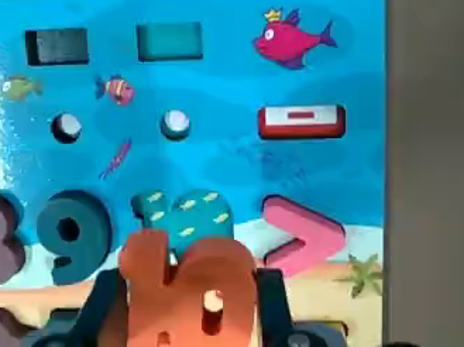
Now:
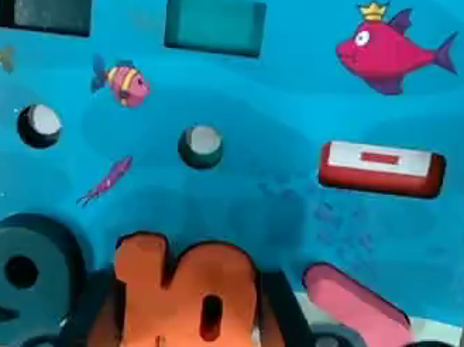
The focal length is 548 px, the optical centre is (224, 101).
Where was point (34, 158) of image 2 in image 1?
[66, 151]
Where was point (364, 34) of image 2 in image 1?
[270, 31]
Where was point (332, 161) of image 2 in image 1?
[268, 122]
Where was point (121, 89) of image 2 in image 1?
[116, 94]
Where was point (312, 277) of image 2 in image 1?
[268, 205]
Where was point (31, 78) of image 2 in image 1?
[55, 96]
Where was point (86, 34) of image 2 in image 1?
[87, 61]
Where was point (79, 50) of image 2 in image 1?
[84, 72]
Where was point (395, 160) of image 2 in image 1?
[311, 114]
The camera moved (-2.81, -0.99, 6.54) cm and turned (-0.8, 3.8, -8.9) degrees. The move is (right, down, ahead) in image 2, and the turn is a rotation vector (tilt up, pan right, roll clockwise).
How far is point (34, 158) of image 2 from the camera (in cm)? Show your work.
Match in image 1: (66, 151)
Lens distortion: small
With the camera's turn undone = (66, 151) rotated by (0.8, -3.8, 8.9) degrees = (21, 116)
Shift in y = 116 - 158 = -42 px
Pixels from centre = 116 - 101 = 15 px
Depth = (focal length · move down - pixels from centre · move ahead) / shift = (548 · (-0.99) - 15 · 6.54) / (-42) = (-542.52 - 98.1) / (-42) = -640.62 / (-42) = 15.3 cm
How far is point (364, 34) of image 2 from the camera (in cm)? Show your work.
Match in image 1: (270, 31)
Lens distortion: small
With the camera's turn undone = (270, 31) rotated by (0.8, -3.8, 8.9) degrees = (245, 29)
Shift in x = 245 - 364 = -119 px
Pixels from centre = 245 - 224 = 21 px
Depth = (focal length · move right - pixels from centre · move ahead) / shift = (548 · (-2.81) - 21 · 6.54) / (-119) = (-1539.88 - 137.34) / (-119) = -1677.22 / (-119) = 14.1 cm
